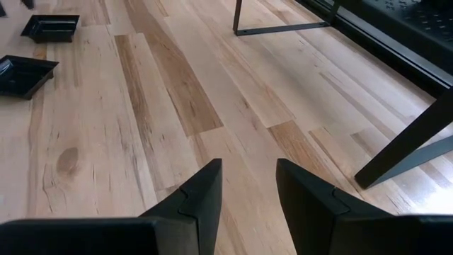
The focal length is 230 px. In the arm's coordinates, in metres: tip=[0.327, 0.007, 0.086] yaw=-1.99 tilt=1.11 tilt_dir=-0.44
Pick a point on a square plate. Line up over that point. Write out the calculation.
Square plate: pixel (25, 73)
Spot straight below the gripper: (240, 237)
Gap right in the image ≈ -0.252 m
Gap up in the image ≈ 0.171 m
Image right, in the arm's axes = (cos(yaw), sin(yaw)) = (cos(-1.99), sin(-1.99)) = (-0.407, -0.913)
Image up, in the arm's axes = (-sin(yaw), cos(yaw)) = (0.913, -0.407)
Move = gap right * image right + gap up * image up = -0.252 * (-0.407, -0.913) + 0.171 * (0.913, -0.407) = (0.259, 0.160) m
Goal = tip + move = (0.327, 0.007) + (0.259, 0.160) = (0.586, 0.167) m
Length of the move = sqrt(0.259^2 + 0.160^2) = 0.304 m
Lined up before the move (within 0.02 m)? 0.304 >= 0.02, so no
